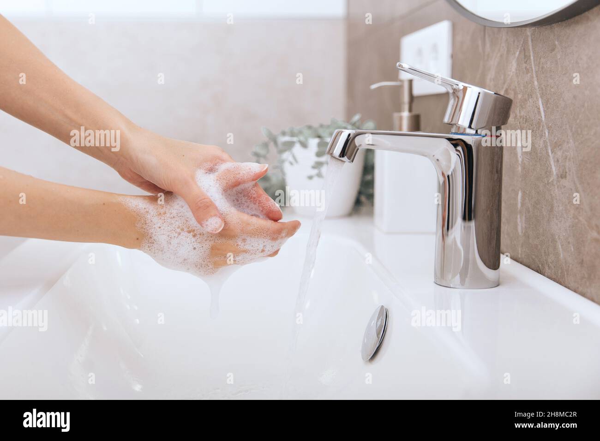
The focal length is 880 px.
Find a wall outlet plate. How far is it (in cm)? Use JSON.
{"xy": [428, 55], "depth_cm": 101.7}
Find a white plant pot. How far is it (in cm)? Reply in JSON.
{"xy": [317, 183], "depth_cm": 107.8}
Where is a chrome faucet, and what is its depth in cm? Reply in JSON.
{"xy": [455, 177], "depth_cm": 74.4}
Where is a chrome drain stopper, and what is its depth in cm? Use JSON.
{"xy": [374, 333], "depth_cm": 74.9}
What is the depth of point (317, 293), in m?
0.92
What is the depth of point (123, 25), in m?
1.44
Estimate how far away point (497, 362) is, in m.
0.62
